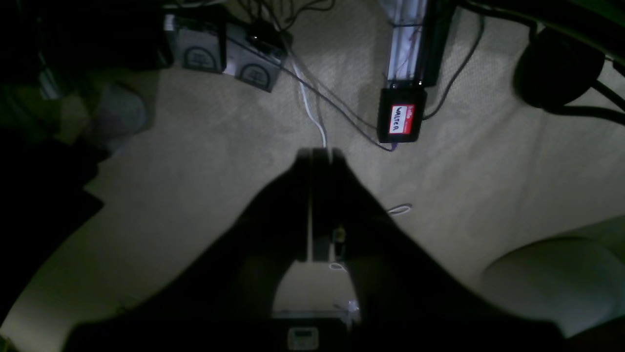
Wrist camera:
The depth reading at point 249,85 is twenty-five inches.
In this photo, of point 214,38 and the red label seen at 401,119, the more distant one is the red label seen at 401,119.
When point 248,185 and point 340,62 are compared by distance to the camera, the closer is point 340,62.
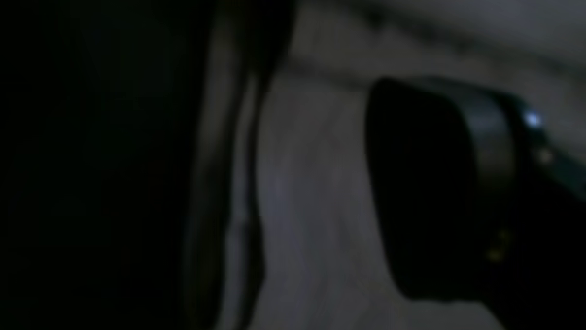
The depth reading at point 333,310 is seven inches.
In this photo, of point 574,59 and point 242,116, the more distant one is point 574,59.
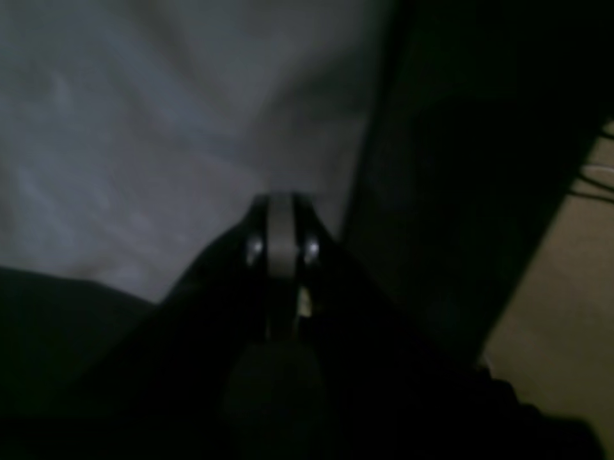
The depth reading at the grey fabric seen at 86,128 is six inches.
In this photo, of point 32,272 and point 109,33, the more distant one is point 32,272.
